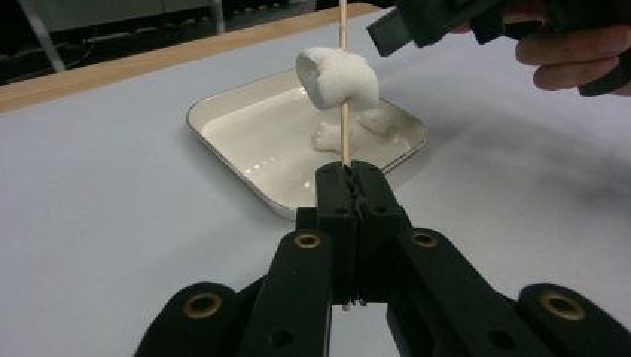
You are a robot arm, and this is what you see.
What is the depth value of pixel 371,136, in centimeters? roughly 27.5 centimeters
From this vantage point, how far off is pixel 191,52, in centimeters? roughly 42.1 centimeters
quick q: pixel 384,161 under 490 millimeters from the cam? yes
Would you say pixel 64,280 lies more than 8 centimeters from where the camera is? yes
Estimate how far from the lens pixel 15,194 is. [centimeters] roughly 20.8 centimeters
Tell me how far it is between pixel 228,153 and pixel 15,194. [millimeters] roughly 137 millimeters
